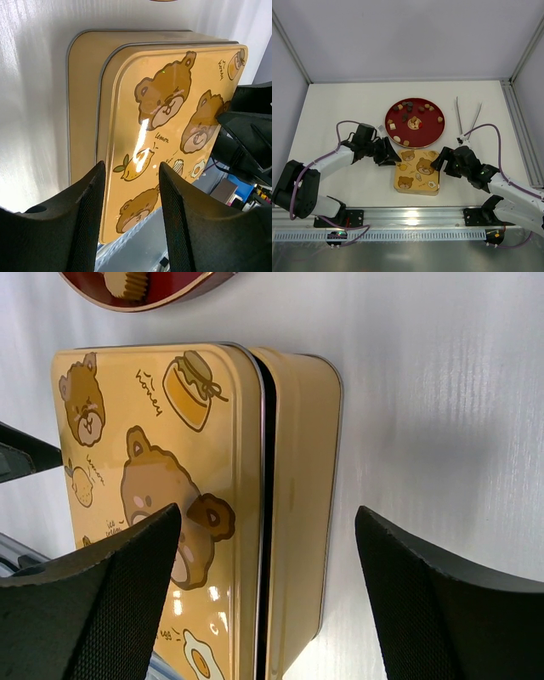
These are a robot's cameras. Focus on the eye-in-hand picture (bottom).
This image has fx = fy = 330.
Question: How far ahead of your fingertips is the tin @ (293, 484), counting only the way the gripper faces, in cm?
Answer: 0.9 cm

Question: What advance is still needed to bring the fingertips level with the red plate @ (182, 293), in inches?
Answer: 4.3 in

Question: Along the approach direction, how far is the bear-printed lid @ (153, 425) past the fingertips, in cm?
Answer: 3.3 cm

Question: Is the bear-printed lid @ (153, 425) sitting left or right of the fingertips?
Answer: left

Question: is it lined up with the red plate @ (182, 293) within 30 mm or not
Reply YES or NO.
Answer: NO

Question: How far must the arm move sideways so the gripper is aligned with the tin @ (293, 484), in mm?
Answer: 12 mm right

